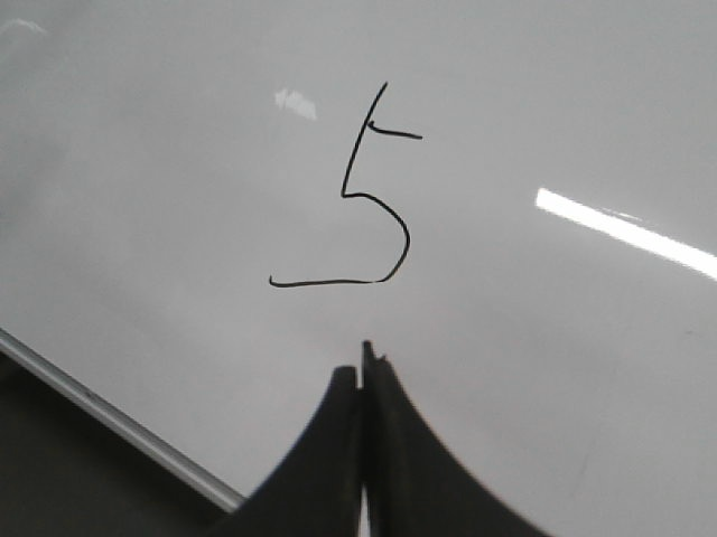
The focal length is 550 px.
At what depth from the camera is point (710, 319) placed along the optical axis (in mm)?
308

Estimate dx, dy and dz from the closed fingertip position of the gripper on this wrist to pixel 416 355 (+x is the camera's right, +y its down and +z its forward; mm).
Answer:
(37, 34, 246)

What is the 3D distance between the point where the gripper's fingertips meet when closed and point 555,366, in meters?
0.25

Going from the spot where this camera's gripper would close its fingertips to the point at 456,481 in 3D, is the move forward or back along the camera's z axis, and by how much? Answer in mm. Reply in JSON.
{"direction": "back", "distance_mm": 45}

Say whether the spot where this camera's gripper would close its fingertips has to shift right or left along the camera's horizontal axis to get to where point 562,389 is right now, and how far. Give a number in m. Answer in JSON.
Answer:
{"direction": "right", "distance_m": 0.121}

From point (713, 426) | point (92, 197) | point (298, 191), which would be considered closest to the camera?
point (713, 426)

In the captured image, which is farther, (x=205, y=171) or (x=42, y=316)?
(x=42, y=316)

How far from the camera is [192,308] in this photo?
42.5 cm

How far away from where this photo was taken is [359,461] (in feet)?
0.27

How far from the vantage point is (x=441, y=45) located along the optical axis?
36.4 centimetres

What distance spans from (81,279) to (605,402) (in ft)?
1.32

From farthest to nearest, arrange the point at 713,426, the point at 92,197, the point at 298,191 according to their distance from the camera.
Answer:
the point at 92,197 > the point at 298,191 > the point at 713,426

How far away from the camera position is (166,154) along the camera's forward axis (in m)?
0.44

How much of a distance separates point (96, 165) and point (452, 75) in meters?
0.30

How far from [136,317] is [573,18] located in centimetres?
37.8

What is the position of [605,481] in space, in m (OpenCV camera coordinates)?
(0.144, 0.130, 0.321)

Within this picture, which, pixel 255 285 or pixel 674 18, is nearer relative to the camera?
pixel 674 18

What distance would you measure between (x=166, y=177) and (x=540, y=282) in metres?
0.29

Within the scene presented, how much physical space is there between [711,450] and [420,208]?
0.21 metres

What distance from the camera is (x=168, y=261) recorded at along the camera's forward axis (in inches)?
17.08

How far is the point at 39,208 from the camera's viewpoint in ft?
1.57

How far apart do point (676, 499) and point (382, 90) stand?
30.3 cm

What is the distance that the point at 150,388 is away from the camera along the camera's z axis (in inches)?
17.34

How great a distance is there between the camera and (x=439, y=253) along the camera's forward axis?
1.181ft

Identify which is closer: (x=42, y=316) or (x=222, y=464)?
(x=222, y=464)

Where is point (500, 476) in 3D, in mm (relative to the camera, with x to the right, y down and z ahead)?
(89, 135, 341)

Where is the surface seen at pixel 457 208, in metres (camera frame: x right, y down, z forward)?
(0.066, -0.030, 0.357)
